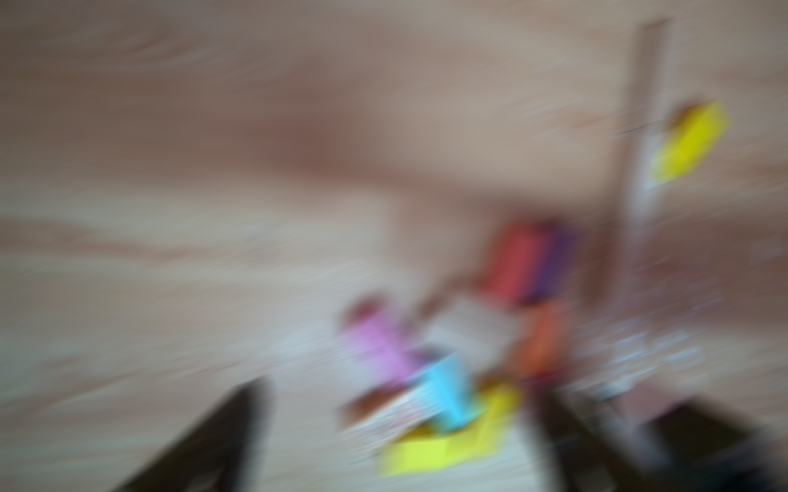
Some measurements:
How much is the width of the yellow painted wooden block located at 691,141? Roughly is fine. 3 cm
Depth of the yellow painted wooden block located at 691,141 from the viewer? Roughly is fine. 24 cm
